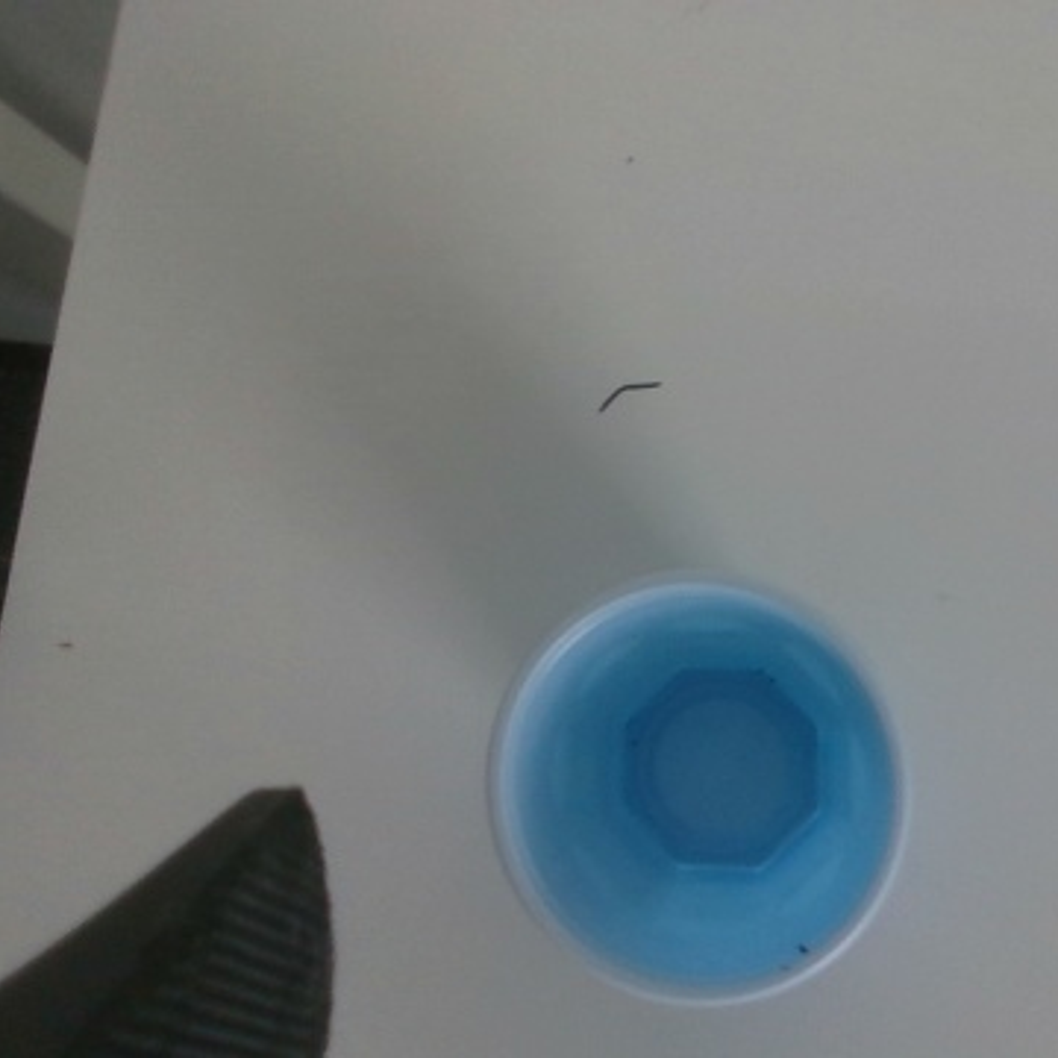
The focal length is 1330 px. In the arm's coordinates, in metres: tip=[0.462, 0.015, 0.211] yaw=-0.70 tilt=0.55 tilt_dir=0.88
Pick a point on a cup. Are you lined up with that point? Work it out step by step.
Cup: at (695, 780)
Going straight down, the gripper lands at: (735, 820)
Gap right in the picture ≈ -0.009 m
Gap up in the picture ≈ 0.009 m
Picture right, in the arm's axes = (cos(yaw), sin(yaw)) = (cos(-0.70), sin(-0.70)) = (0.765, -0.644)
Picture up, in the arm's axes = (-sin(yaw), cos(yaw)) = (0.644, 0.765)
Move = gap right × picture right + gap up × picture up = -0.009 × (0.765, -0.644) + 0.009 × (0.644, 0.765) = (-0.001, 0.013) m
New position = tip + move = (0.462, 0.015) + (-0.001, 0.013) = (0.461, 0.028) m
Distance to move = √((-0.001)² + 0.013²) = 0.013 m
Lined up (within 0.02 m)? 0.013 < 0.02, so yes
